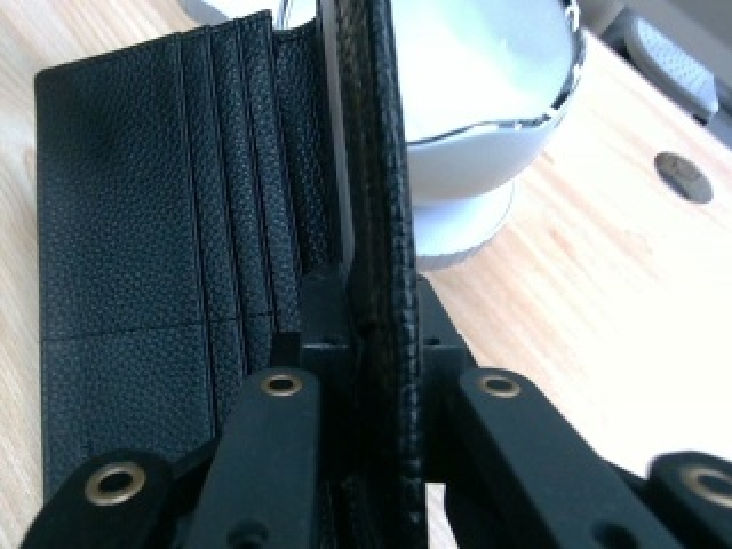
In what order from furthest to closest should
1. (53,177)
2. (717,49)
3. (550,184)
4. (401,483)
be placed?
(717,49) → (550,184) → (53,177) → (401,483)

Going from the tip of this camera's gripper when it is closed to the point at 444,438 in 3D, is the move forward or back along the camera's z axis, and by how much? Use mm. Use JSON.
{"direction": "back", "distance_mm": 36}

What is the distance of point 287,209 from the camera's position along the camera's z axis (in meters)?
0.139

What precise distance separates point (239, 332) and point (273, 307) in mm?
12

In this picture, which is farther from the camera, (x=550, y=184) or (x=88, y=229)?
(x=550, y=184)

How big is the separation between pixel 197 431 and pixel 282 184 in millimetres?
71

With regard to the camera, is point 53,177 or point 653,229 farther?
point 653,229

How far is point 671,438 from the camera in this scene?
0.260m

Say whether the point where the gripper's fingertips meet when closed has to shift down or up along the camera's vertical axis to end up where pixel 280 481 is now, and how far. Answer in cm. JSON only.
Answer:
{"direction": "down", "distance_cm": 1.6}

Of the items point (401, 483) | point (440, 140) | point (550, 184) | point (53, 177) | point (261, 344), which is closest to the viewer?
point (401, 483)

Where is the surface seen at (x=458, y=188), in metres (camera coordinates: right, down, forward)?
(0.039, -0.037, 0.216)

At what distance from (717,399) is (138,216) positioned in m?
0.305

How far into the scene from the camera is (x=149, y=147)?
0.152m

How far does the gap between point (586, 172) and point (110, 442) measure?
1.097 ft

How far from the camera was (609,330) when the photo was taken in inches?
11.19

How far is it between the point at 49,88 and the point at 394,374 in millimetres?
161

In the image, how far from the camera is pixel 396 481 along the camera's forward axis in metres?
0.071

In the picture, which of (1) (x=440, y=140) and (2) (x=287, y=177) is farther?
(1) (x=440, y=140)

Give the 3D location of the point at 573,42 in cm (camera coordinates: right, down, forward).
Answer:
(8.4, -9.5, 21.1)

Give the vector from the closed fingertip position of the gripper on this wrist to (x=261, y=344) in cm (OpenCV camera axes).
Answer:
(-2.6, 1.2, 1.8)

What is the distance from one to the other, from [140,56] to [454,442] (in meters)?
0.154

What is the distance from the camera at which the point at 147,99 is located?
0.155m

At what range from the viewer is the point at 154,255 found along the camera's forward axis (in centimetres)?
14.3

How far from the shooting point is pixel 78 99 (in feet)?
0.514

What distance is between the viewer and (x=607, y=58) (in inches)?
17.85

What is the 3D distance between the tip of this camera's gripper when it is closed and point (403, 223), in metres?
0.043

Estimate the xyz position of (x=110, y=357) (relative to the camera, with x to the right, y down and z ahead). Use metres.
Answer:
(-0.073, 0.024, 0.136)
